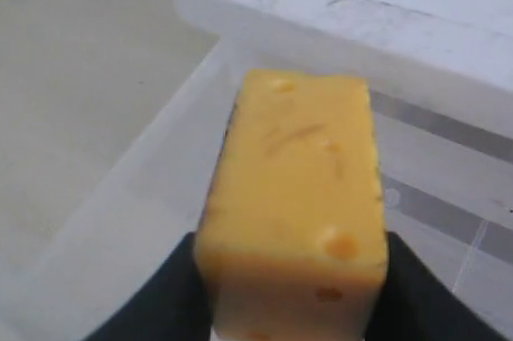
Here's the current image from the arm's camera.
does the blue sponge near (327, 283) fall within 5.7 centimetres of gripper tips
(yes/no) I can't find the blue sponge in this picture.
